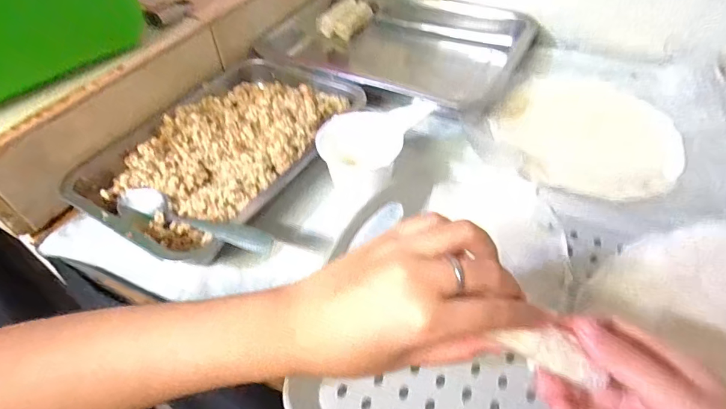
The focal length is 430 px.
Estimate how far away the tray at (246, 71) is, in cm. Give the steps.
Edges: (60, 194), (365, 95)
Physical span ≈ 36.8 cm
Span in the image = √((365 − 60)² + (194 − 95)²) = 321 px
Distance = focal length × physical span / span in the image = 430 × 36.8 / 321 = 49.3 cm
